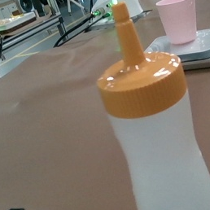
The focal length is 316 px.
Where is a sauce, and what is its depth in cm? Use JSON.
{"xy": [156, 174], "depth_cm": 19.5}
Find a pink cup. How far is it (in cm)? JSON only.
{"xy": [176, 18], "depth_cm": 59.0}
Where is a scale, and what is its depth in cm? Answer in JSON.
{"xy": [209, 49], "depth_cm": 56.3}
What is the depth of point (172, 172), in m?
0.19
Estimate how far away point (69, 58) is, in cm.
91.2
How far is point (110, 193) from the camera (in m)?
0.34
